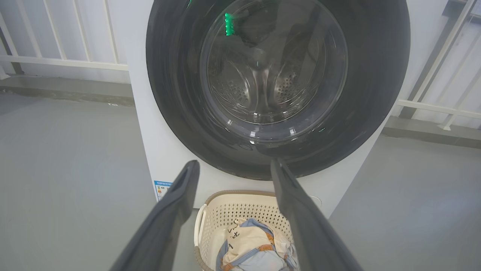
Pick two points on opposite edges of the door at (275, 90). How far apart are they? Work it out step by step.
Actual span ~ 45.7 cm
Edge pixels: (151, 90), (399, 90)
Span in the image = 399 - 151 = 248 px
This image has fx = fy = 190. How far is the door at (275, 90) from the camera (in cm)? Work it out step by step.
Distance from the camera = focal length * actual span / span in the image = 190 * 45.7 / 248 = 35.0 cm
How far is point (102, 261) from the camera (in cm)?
45.8
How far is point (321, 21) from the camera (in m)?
0.326
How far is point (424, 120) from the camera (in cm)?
133.2
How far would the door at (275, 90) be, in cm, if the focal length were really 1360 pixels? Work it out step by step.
Distance from the camera = focal length * actual span / span in the image = 1360 * 45.7 / 248 = 250.6 cm
